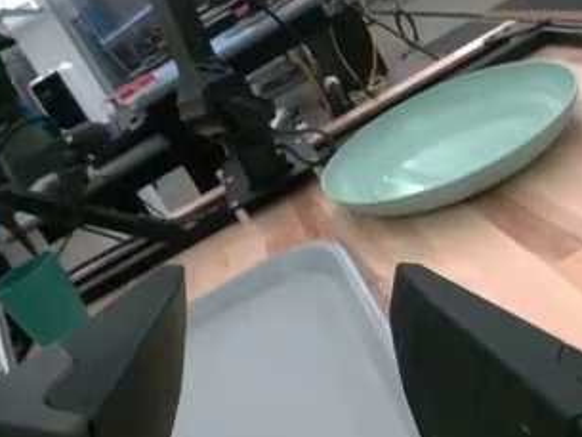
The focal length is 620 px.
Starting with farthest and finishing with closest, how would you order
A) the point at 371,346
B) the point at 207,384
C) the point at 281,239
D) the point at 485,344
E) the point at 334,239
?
1. the point at 281,239
2. the point at 334,239
3. the point at 207,384
4. the point at 371,346
5. the point at 485,344

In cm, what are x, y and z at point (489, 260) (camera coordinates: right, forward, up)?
(14.1, 45.4, -2.9)

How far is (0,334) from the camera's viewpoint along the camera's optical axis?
2.363 feet

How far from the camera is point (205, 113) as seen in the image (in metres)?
0.715

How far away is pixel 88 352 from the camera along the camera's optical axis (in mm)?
70

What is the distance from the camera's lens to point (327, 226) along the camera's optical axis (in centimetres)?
64.0

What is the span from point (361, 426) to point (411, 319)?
11.68 inches

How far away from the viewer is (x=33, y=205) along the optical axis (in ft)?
2.041

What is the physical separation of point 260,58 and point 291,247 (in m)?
0.821

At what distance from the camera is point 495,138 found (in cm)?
61.3

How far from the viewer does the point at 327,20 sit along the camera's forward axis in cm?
133.5

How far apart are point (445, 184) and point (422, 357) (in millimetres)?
438

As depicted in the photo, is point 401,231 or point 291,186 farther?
point 291,186

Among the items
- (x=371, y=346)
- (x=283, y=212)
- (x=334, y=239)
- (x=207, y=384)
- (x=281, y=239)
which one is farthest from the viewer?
(x=283, y=212)

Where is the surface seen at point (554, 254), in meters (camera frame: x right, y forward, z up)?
(0.173, 0.423, -0.023)

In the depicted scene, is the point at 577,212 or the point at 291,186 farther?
the point at 291,186

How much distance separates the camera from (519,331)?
0.081 metres

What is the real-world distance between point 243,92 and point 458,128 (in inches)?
9.92

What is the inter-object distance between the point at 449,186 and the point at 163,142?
806 millimetres

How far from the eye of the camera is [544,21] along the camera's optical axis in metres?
0.774

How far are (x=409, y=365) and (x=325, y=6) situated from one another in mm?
1322

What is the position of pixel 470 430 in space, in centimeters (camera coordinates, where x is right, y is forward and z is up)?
(2.2, 8.0, -2.6)

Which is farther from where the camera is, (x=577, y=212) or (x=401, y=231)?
(x=401, y=231)
